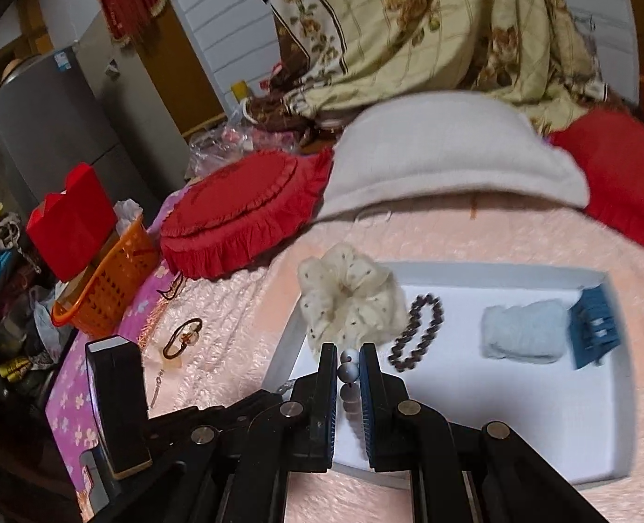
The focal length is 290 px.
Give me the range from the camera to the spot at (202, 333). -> About 14.7 inches.
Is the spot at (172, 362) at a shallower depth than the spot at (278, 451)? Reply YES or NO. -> NO.
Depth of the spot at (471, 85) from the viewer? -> About 25.2 inches.
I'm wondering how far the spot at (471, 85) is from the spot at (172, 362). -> About 38.0 inches.
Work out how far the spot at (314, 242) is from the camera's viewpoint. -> About 15.8 inches.
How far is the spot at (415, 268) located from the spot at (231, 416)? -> About 8.8 inches.
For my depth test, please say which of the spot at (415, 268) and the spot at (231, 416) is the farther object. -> The spot at (415, 268).
